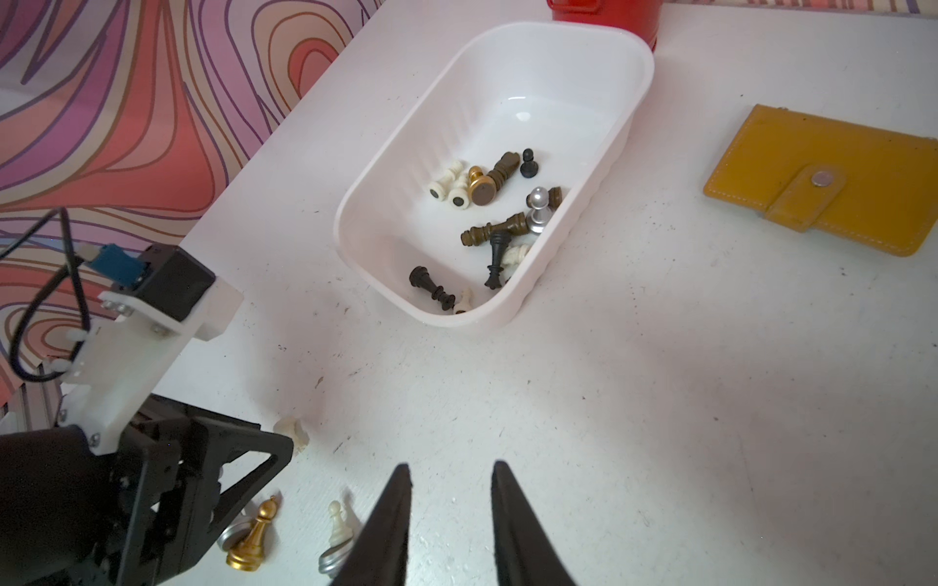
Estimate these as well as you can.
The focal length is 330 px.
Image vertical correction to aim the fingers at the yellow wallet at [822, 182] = up
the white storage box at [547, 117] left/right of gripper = right
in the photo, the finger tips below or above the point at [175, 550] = above
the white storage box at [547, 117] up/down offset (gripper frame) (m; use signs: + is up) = 0.087
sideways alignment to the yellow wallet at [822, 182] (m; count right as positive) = 0.227
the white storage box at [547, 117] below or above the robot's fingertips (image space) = above
